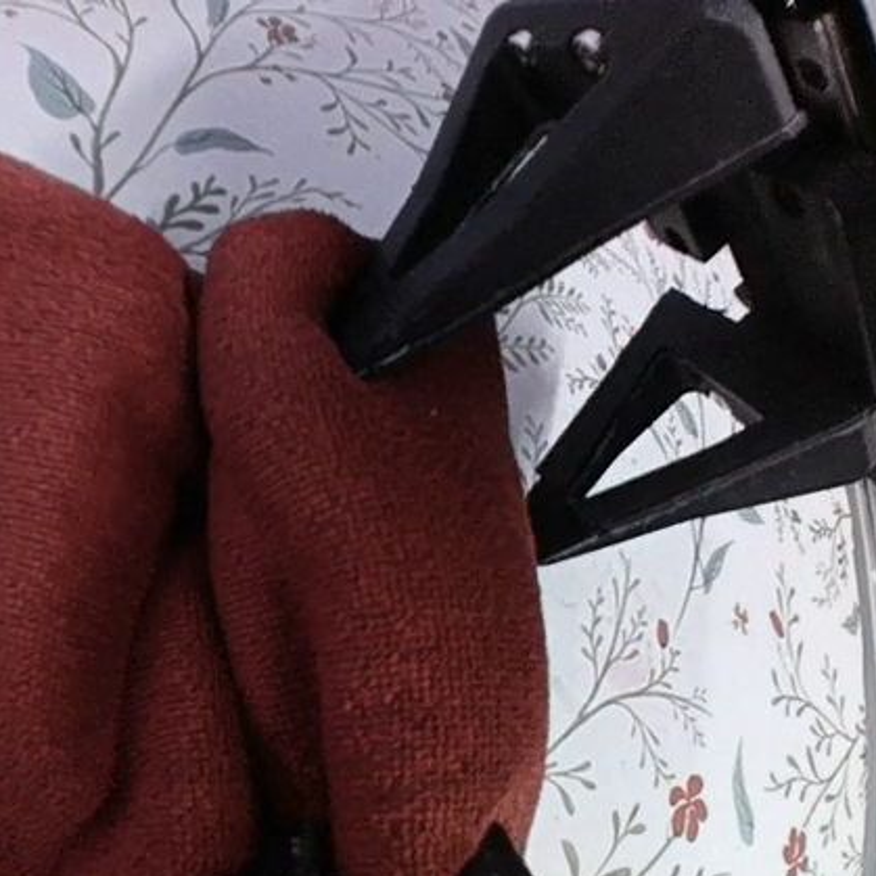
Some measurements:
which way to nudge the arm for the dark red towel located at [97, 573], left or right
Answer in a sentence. Relative to my fingers, the dark red towel is on my left.
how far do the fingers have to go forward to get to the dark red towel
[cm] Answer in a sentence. The forward offset of the dark red towel from the gripper's fingertips along the gripper's pointing direction is 2.1 cm.
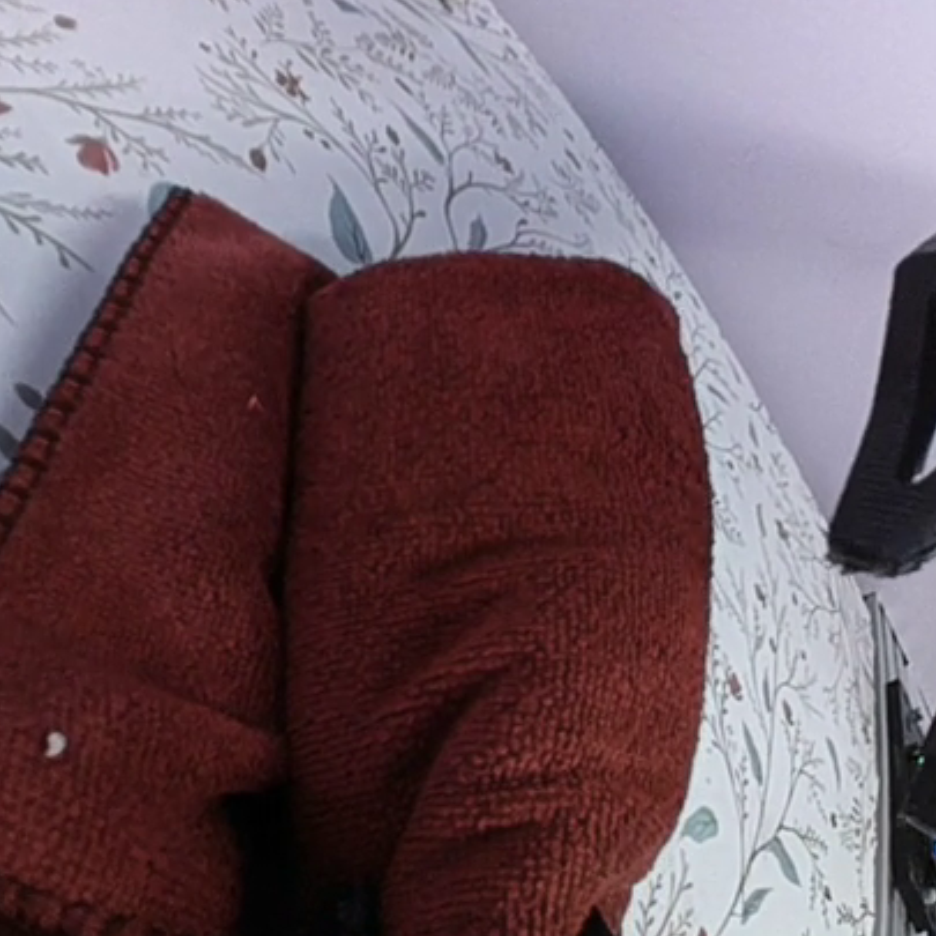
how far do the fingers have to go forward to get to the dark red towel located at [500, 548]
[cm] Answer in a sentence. The forward offset of the dark red towel located at [500, 548] from the gripper's fingertips along the gripper's pointing direction is 2.3 cm.
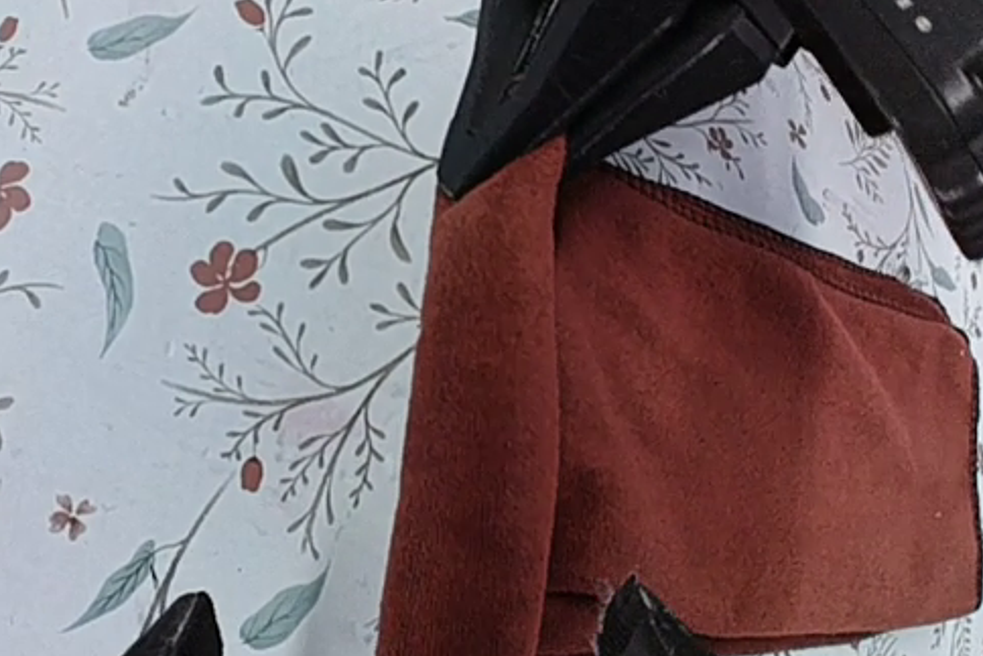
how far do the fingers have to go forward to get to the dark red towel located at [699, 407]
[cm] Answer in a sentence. The forward offset of the dark red towel from the gripper's fingertips along the gripper's pointing direction is 8.9 cm.
